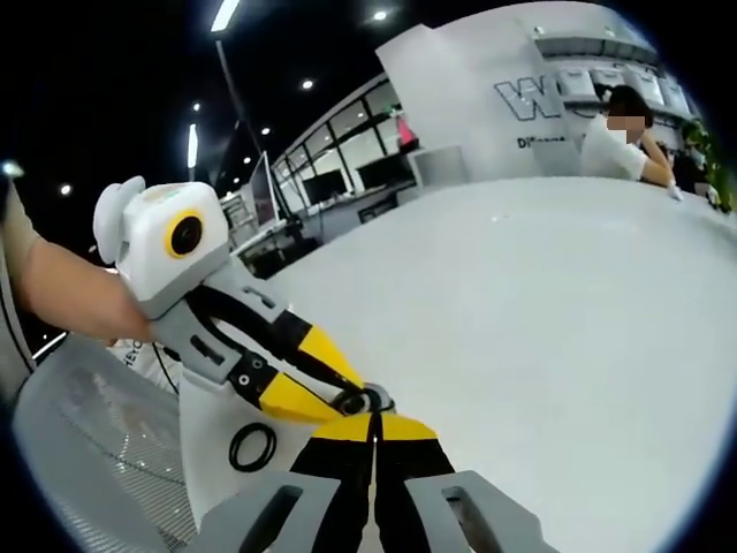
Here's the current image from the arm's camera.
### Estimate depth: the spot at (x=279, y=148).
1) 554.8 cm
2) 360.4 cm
2

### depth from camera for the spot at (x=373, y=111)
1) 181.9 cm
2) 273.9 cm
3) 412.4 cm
2

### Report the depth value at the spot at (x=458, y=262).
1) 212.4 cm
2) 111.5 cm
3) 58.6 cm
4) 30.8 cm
4

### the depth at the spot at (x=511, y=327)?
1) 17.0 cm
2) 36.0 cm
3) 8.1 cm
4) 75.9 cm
1

